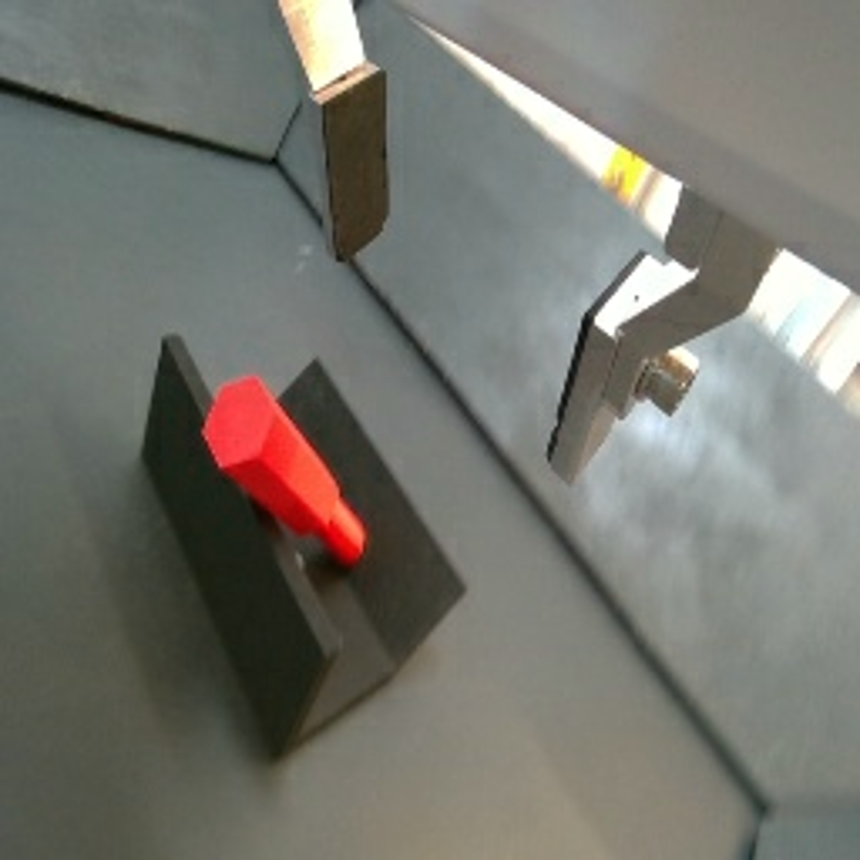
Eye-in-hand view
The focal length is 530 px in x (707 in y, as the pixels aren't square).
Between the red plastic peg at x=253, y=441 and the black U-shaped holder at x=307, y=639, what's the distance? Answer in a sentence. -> Taking depth into account, the red plastic peg at x=253, y=441 and the black U-shaped holder at x=307, y=639 are 0.049 m apart.
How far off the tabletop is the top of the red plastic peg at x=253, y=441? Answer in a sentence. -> The top of the red plastic peg at x=253, y=441 is 0.084 m above the tabletop.
